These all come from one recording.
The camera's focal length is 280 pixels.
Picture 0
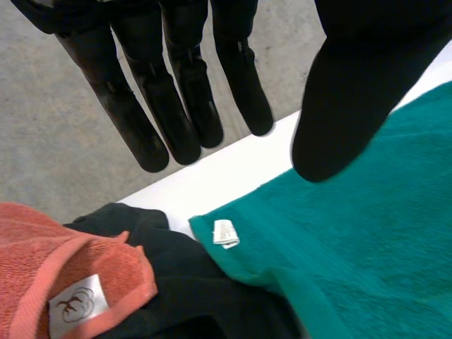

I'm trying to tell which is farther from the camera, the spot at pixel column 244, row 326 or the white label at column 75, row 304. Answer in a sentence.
For the spot at pixel column 244, row 326 versus the white label at column 75, row 304, the deeper object is the white label at column 75, row 304.
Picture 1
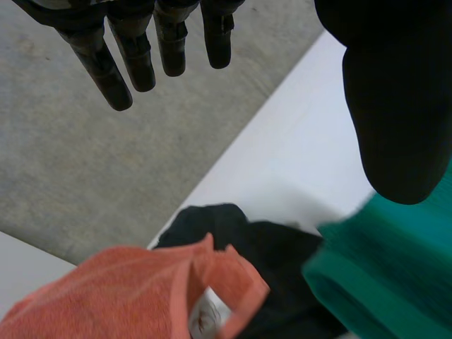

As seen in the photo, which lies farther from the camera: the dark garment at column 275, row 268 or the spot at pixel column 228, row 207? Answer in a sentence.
Comparing the dark garment at column 275, row 268 with the spot at pixel column 228, row 207, the object at greater depth is the spot at pixel column 228, row 207.
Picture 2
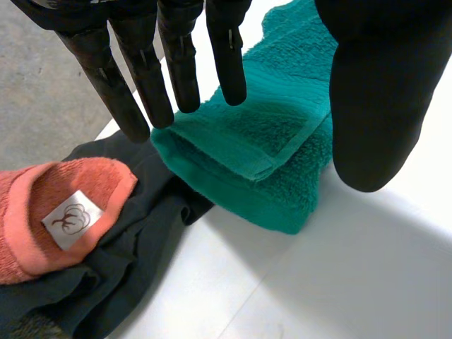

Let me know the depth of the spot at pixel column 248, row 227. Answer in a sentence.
From the viewpoint of this photo, the spot at pixel column 248, row 227 is 19.2 cm away.
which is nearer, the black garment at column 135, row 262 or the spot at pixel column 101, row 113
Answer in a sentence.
Of the black garment at column 135, row 262 and the spot at pixel column 101, row 113, nearest the camera position is the black garment at column 135, row 262.
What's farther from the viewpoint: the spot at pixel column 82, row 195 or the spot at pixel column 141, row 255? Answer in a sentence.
Of the spot at pixel column 82, row 195 and the spot at pixel column 141, row 255, the one farther from the camera is the spot at pixel column 82, row 195.
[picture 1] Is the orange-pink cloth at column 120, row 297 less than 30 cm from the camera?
Yes
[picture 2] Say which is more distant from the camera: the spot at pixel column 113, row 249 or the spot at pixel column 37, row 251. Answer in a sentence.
Between the spot at pixel column 113, row 249 and the spot at pixel column 37, row 251, the greater distance from the camera belongs to the spot at pixel column 113, row 249.
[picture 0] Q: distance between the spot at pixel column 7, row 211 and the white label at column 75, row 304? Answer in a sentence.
Going straight from the spot at pixel column 7, row 211 to the white label at column 75, row 304 covers 15.6 cm.
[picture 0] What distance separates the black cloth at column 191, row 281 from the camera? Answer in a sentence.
From the lens, the black cloth at column 191, row 281 is about 22.9 cm away.
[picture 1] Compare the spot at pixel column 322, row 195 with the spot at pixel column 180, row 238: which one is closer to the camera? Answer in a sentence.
Between the spot at pixel column 180, row 238 and the spot at pixel column 322, row 195, the nearer to the camera turns out to be the spot at pixel column 322, row 195.
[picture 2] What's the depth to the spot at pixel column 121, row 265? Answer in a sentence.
From the lens, the spot at pixel column 121, row 265 is about 21.7 cm away.
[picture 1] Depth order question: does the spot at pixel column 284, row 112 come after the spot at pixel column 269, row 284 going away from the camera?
Yes
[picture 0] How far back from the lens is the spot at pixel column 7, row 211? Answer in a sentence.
Looking through the camera, the spot at pixel column 7, row 211 is about 31.1 cm away.
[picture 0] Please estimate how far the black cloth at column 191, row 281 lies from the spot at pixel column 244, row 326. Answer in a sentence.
Taking depth into account, the black cloth at column 191, row 281 and the spot at pixel column 244, row 326 are 5.9 cm apart.
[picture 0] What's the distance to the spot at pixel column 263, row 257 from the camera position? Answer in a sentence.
The camera is separated from the spot at pixel column 263, row 257 by 27.8 cm.
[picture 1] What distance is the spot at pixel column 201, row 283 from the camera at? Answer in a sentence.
The range from the camera to the spot at pixel column 201, row 283 is 28.0 cm.
